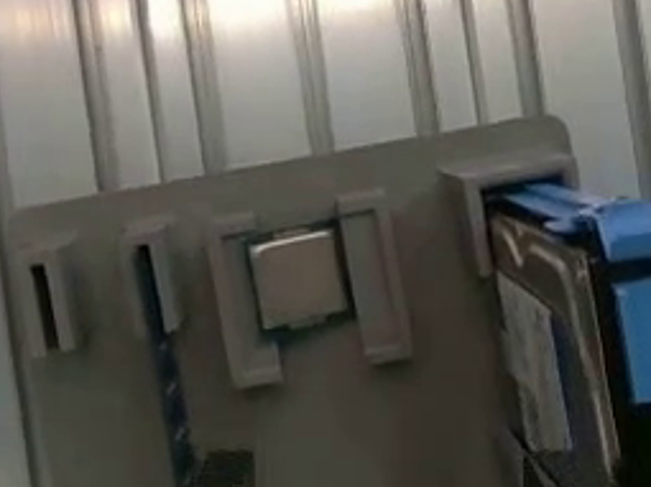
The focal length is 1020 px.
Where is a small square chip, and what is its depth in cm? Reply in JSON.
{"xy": [297, 279], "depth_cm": 35.7}
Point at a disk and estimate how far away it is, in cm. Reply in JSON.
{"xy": [578, 335], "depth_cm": 23.5}
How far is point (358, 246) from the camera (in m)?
0.359
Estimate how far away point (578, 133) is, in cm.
37.9
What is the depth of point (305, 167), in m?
0.368
